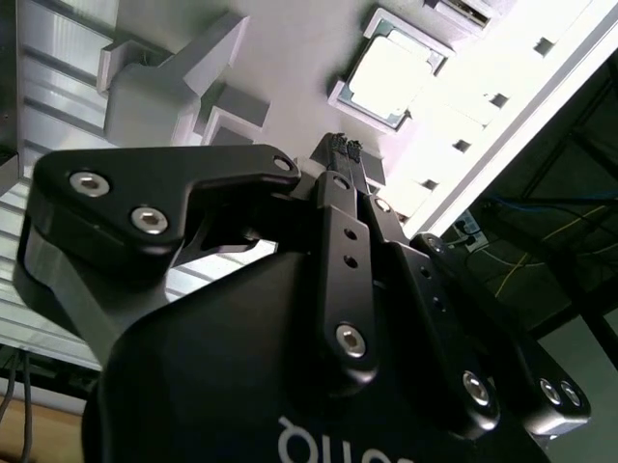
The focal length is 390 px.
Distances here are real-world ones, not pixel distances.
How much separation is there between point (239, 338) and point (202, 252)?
44 millimetres

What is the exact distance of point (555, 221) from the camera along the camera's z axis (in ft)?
4.256

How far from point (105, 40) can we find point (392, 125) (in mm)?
204

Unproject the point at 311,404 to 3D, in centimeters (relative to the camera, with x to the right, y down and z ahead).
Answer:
(0.1, 2.9, 6.4)

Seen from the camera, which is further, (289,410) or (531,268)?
(531,268)

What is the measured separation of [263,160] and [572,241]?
5.136 feet

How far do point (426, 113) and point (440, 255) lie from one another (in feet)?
0.587

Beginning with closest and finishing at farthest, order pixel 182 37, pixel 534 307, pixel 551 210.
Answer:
pixel 182 37, pixel 551 210, pixel 534 307

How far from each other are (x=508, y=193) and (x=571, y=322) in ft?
2.377

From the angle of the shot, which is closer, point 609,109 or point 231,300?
point 231,300

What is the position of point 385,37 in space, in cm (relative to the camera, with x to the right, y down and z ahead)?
(4.7, -11.6, 22.9)

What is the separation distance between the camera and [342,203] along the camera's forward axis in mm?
117

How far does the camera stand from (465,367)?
79 millimetres

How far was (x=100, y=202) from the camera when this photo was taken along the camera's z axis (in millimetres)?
72

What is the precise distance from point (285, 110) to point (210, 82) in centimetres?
7.8

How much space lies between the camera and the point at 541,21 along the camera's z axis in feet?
0.775

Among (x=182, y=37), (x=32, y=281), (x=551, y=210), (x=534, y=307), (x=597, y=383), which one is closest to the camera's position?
(x=32, y=281)

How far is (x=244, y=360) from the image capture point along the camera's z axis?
0.065 m

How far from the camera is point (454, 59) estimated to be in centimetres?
23.6

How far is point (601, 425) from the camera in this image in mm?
1339

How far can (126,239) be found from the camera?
6.8cm

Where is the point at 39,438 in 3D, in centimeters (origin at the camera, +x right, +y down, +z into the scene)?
(-66.1, 51.5, 93.4)
